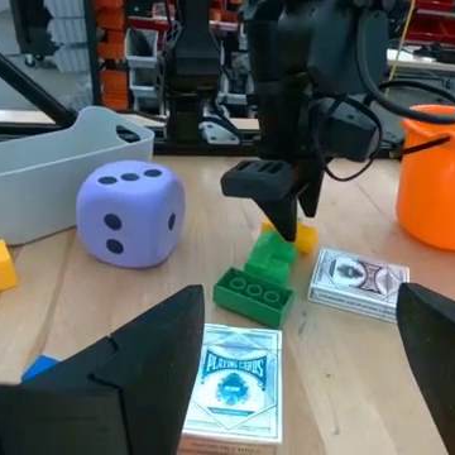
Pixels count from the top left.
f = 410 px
> Can you tell me the distance from the gripper's fingers to the purple die?
(A) 6.5 cm
(B) 17.1 cm
(C) 10.5 cm
(D) 27.8 cm
(D) 27.8 cm
> Determine the axial distance between the fingertips and the green studded plastic block located at (273, 254).
(A) 108.1 cm
(B) 12.7 cm
(C) 25.9 cm
(D) 52.9 cm
(C) 25.9 cm
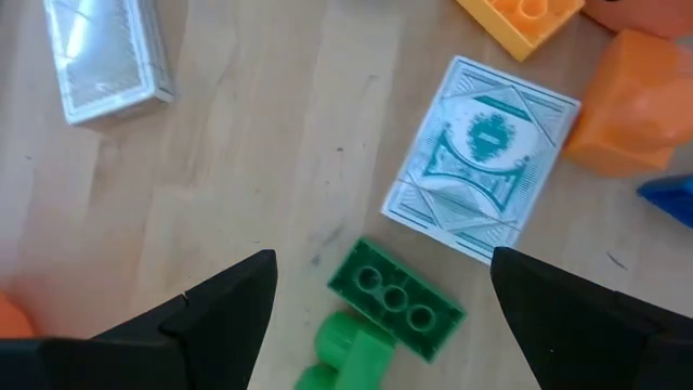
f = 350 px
> Can you tell me the distance from the gripper's fingers to the teal-and-white patterned playing card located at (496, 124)?
(A) 5.0 cm
(B) 10.6 cm
(C) 22.6 cm
(B) 10.6 cm
> Determine the axial distance between the fingertips and the green block located at (388, 293).
(A) 1.7 cm
(B) 3.7 cm
(C) 5.4 cm
(D) 2.5 cm
(C) 5.4 cm
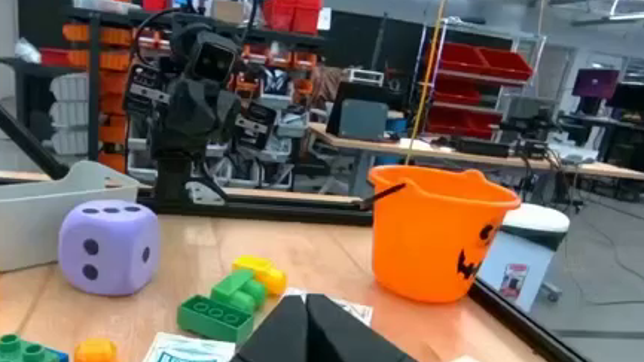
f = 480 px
> Can you tell me the distance from the gripper's fingers to the purple dotted die located at (109, 237)?
(A) 19.8 cm
(B) 38.3 cm
(C) 144.1 cm
(D) 74.3 cm
(B) 38.3 cm
> Determine the axial distance between the fingertips and the orange dotted die located at (95, 353).
(A) 31.4 cm
(B) 4.6 cm
(C) 16.5 cm
(D) 8.7 cm
(C) 16.5 cm
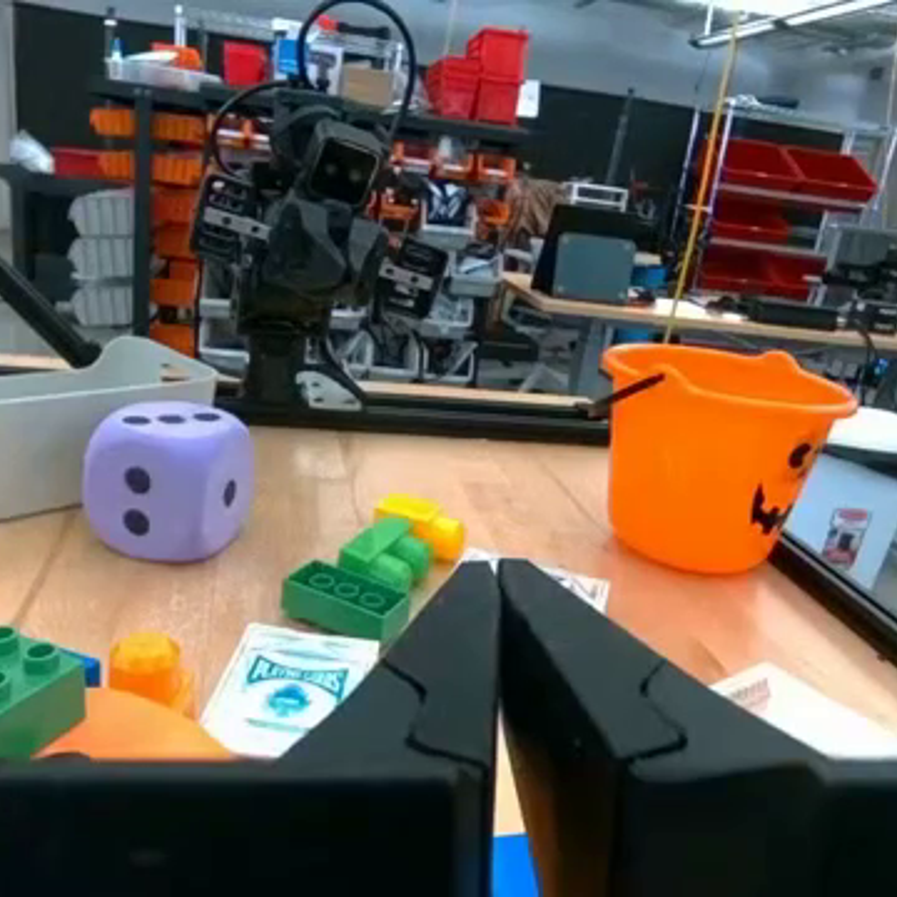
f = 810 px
> Can you tell me the distance from the gripper's fingers to the purple dotted die located at (168, 464)?
(A) 53.8 cm
(B) 75.4 cm
(C) 38.3 cm
(C) 38.3 cm
> Determine the axial distance between the fingertips and the orange dotted die located at (145, 656).
(A) 16.5 cm
(B) 5.4 cm
(C) 11.4 cm
(D) 7.9 cm
(A) 16.5 cm
